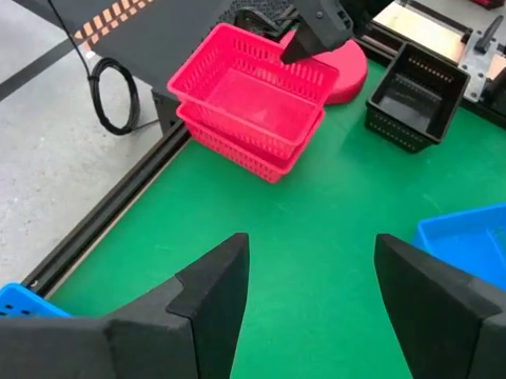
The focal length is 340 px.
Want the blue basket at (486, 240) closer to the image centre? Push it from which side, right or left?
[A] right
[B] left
A
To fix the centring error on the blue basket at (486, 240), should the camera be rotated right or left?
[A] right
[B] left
A
